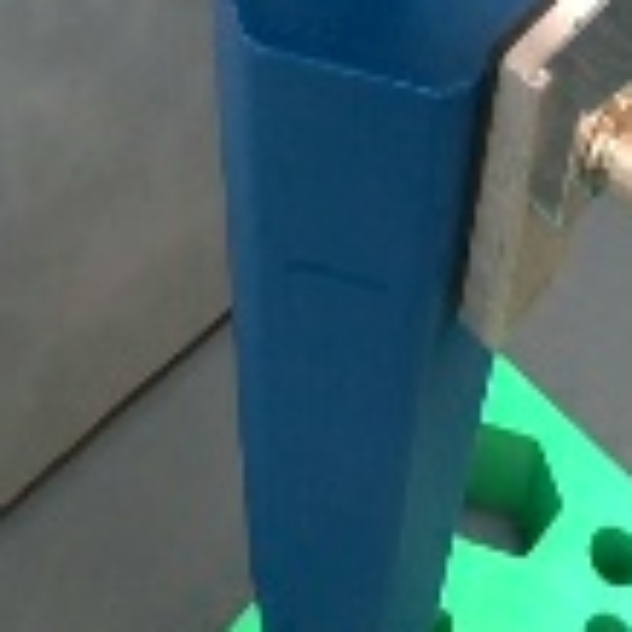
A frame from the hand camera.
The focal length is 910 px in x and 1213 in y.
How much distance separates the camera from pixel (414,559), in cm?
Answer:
19.1
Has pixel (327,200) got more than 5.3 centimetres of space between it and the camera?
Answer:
Yes.
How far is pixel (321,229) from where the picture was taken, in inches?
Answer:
5.3
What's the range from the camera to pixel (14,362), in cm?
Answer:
43.1
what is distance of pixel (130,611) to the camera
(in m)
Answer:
0.414
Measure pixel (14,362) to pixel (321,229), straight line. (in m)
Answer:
0.331
